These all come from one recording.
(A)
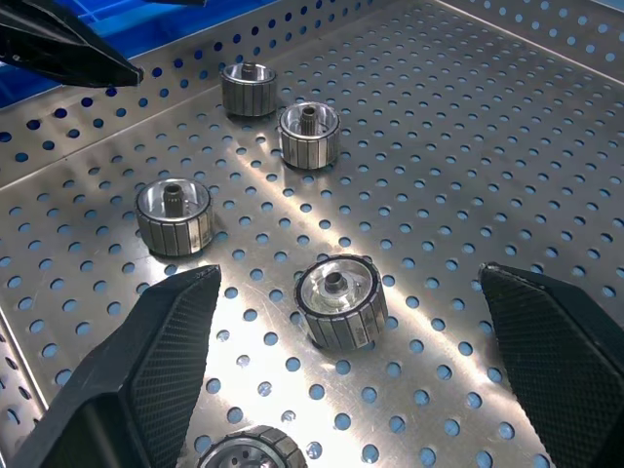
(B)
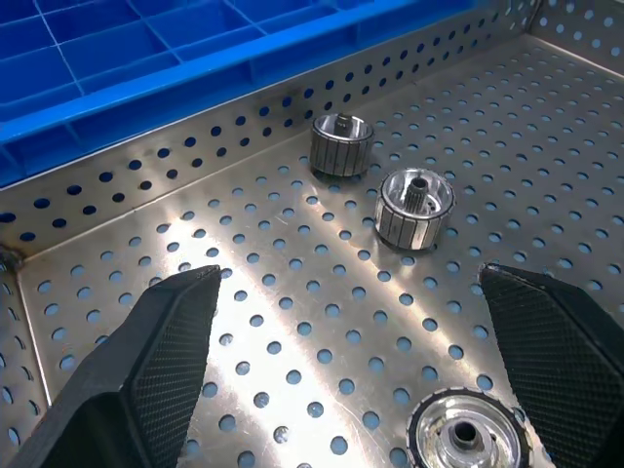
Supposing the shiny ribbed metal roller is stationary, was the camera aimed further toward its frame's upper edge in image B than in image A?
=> no
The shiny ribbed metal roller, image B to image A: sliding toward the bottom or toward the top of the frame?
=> toward the bottom
